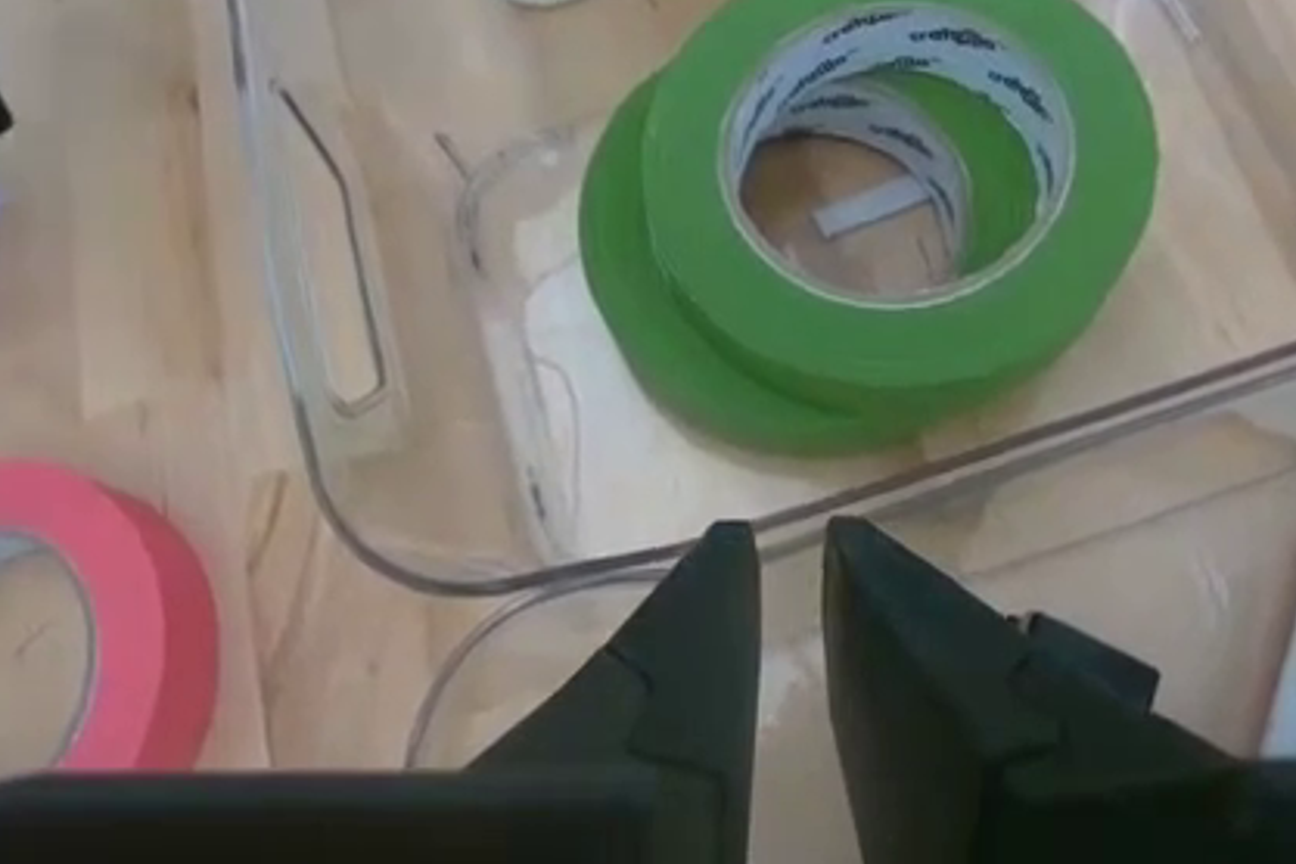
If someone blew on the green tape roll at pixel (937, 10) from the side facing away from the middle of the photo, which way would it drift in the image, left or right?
Left
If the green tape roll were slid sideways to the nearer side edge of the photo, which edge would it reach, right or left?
Right
